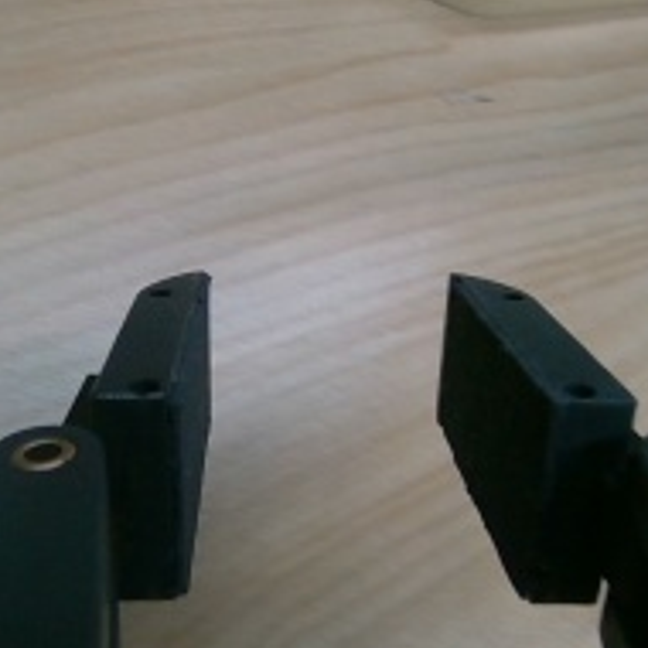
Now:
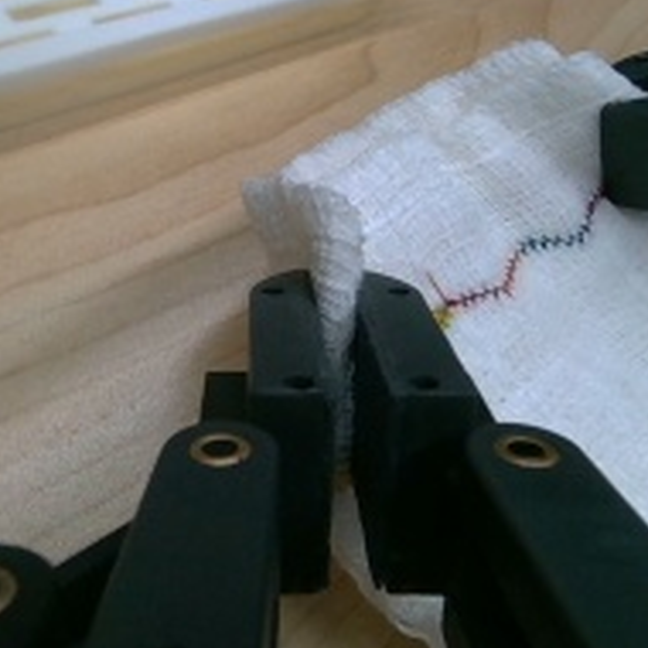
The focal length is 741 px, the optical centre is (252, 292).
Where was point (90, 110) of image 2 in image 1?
[538, 18]
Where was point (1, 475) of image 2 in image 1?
[545, 205]
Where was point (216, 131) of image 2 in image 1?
[611, 51]
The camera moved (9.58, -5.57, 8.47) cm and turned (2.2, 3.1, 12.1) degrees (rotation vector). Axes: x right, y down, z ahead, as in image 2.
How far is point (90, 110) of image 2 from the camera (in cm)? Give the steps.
Match in image 1: (538, 18)
Lens distortion: small
Corrected for the turn = (538, 18) rotated by (-2.2, -3.1, -12.1) degrees = (431, 6)
Shift in x = 431 - 90 = 341 px
Pixels from centre = 431 - 252 = 179 px
Depth = (focal length · move right - pixels from centre · move ahead) / shift = (741 · 9.58 - 179 · 8.47) / 341 = (7098.78 - 1516.13) / 341 = 5582.65 / 341 = 16.4 cm
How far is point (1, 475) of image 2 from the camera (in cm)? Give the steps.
Match in image 1: (545, 205)
Lens distortion: small
Corrected for the turn = (545, 205) rotated by (-2.2, -3.1, -12.1) degrees = (477, 181)
Shift in x = 477 - 1 = 476 px
Pixels from centre = 477 - 252 = 225 px
Depth = (focal length · move right - pixels from centre · move ahead) / shift = (741 · 9.58 - 225 · 8.47) / 476 = (7098.78 - 1905.75) / 476 = 5193.03 / 476 = 10.9 cm
